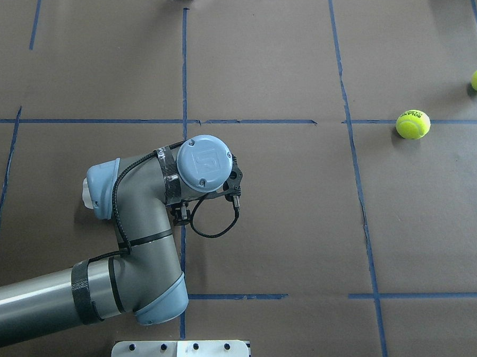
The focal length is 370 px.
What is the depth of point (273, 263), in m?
0.785
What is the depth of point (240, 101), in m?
0.919
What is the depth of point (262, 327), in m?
0.737
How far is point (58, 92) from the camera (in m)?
0.925
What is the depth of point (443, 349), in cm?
72.9
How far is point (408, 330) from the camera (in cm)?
73.8
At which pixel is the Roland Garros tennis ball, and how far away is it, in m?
(411, 124), 0.836 m
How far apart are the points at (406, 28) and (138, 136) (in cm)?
77.0
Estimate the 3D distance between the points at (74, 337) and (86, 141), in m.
0.425
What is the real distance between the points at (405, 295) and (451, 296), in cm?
9.4
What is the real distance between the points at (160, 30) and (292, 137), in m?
0.450
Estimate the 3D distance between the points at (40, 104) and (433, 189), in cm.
94.3
